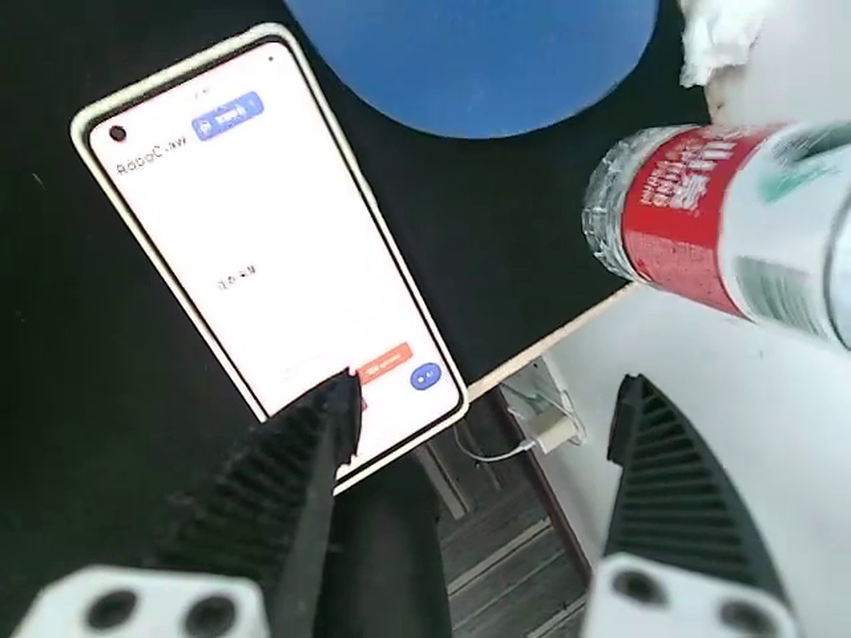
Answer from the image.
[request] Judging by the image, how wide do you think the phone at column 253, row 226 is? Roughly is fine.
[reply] Probably around 8 cm.
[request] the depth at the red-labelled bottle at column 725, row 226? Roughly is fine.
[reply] Its depth is about 18 cm.
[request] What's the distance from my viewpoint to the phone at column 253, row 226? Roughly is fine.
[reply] Close to 21 cm.
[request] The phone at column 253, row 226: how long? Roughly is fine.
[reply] Looks like 17 cm.
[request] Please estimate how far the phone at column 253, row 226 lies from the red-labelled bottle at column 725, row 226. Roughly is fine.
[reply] It's about 15 cm.
